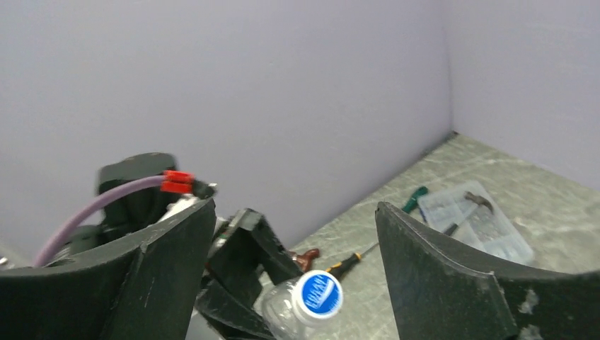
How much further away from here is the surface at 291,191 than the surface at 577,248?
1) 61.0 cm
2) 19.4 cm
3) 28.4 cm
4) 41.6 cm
2
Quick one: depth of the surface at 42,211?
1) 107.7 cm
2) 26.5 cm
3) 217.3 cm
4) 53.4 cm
4
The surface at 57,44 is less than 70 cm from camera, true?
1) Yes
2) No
1
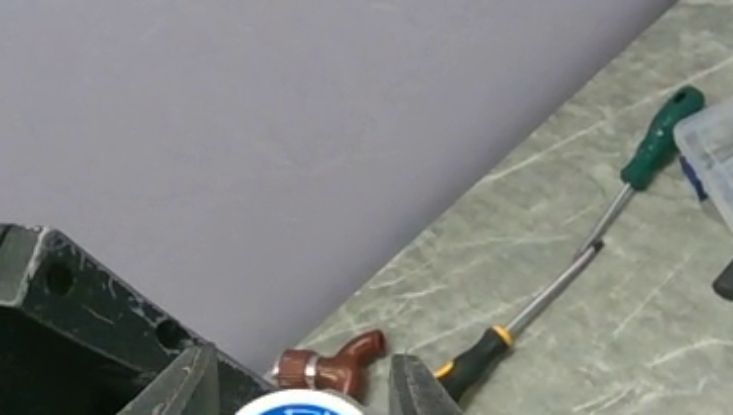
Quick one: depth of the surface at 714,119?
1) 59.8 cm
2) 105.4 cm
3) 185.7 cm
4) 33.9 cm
1
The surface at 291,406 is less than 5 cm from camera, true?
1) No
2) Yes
1
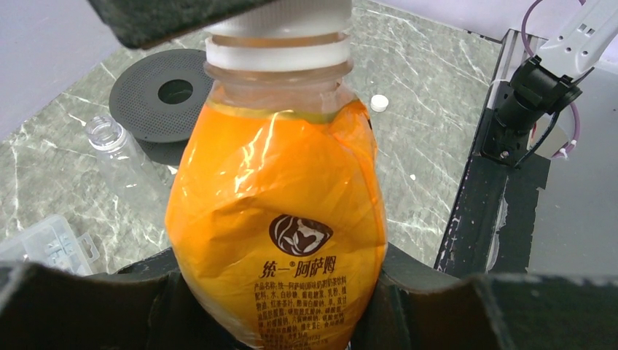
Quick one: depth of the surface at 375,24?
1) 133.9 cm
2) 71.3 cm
2
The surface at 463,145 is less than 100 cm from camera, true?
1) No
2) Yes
2
